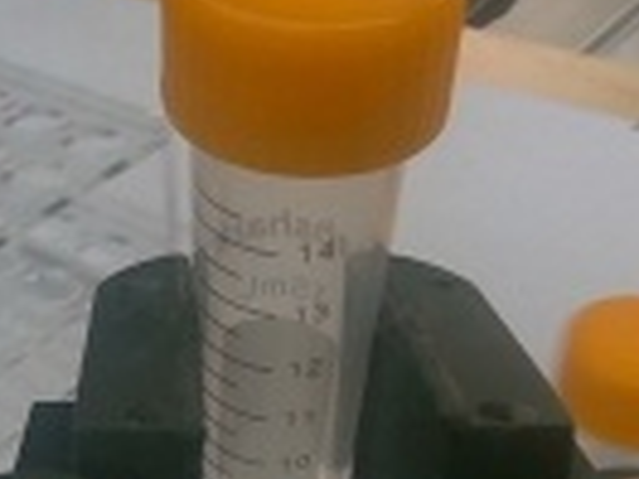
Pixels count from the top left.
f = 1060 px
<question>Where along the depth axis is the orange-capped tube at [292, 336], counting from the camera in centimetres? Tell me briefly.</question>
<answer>8.0 cm, roughly.</answer>
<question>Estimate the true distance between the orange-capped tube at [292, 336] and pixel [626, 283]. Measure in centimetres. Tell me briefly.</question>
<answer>Around 31.4 cm.</answer>
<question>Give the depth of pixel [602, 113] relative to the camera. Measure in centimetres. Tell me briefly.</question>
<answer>Depth: 47.9 cm.</answer>
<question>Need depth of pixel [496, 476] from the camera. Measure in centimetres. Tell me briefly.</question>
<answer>The depth is 7.4 cm.</answer>
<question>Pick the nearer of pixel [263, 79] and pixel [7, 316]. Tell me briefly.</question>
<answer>Pixel [263, 79] is nearer the lens.</answer>
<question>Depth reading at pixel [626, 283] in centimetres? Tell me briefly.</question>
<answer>I'd say 37.5 cm.</answer>
